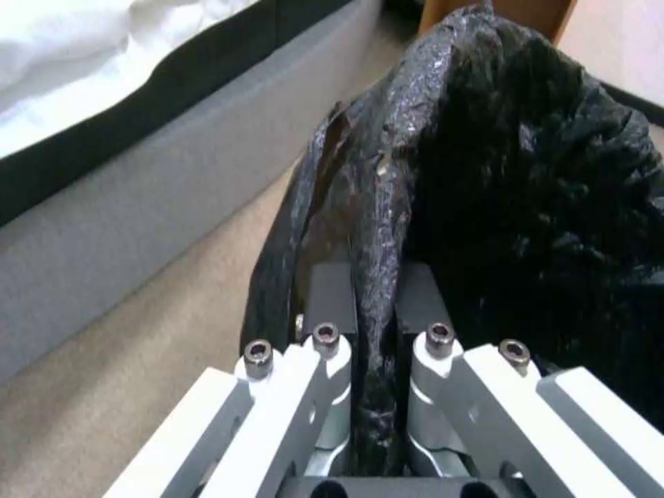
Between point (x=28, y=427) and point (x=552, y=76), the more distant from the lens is point (x=28, y=427).
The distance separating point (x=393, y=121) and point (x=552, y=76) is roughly 10 cm.
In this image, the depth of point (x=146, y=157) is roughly 43 cm.
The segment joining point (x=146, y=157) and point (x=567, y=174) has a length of 44 cm.
